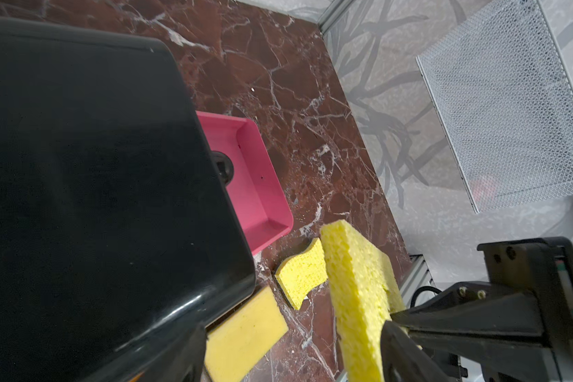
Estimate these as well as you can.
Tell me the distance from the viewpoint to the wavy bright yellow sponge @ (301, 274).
~0.387 metres.
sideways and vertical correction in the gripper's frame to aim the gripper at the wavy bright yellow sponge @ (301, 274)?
0.016 metres to the right, 0.187 metres down.
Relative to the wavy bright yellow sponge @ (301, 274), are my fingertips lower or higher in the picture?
Lower.
